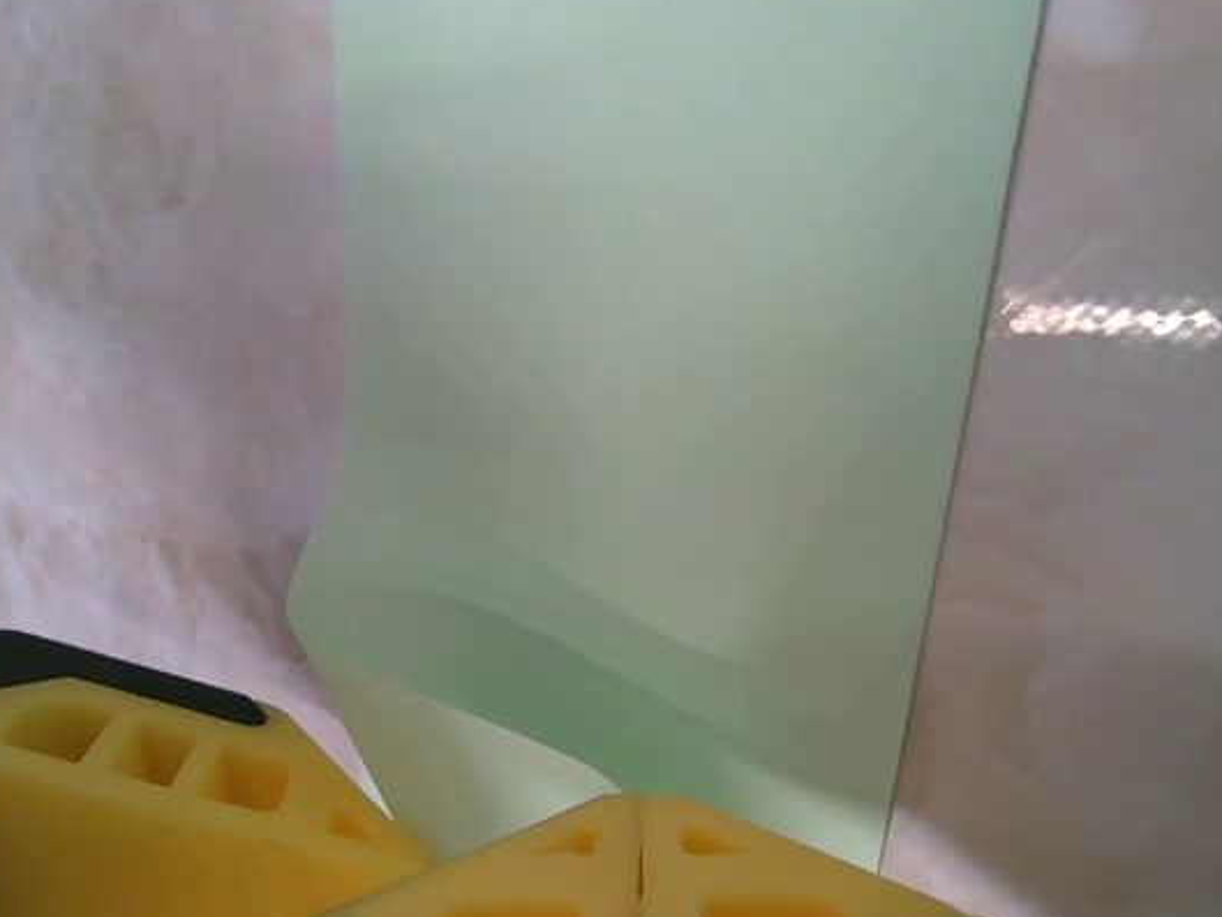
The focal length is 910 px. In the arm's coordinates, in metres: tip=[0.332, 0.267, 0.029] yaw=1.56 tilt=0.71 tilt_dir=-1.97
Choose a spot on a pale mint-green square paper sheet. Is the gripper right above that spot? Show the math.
Pale mint-green square paper sheet: pixel (673, 185)
Going straight down, the gripper lands at: (737, 773)
Offset right in the picture: about -0.007 m
Offset up in the picture: about 0.066 m
Picture right, in the arm's axes = (cos(yaw), sin(yaw)) = (cos(1.56), sin(1.56)) = (0.011, 1.000)
Picture up, in the arm's axes = (-sin(yaw), cos(yaw)) = (-1.000, 0.011)
Move = offset right * picture right + offset up * picture up = -0.007 * (0.011, 1.000) + 0.066 * (-1.000, 0.011) = (-0.066, -0.006) m
New position = tip + move = (0.332, 0.267) + (-0.066, -0.006) = (0.266, 0.261) m
Distance to move = sqrt((-0.066)^2 + (-0.006)^2) = 0.066 m
Lined up (within 0.02 m)? 0.066 >= 0.02, so no
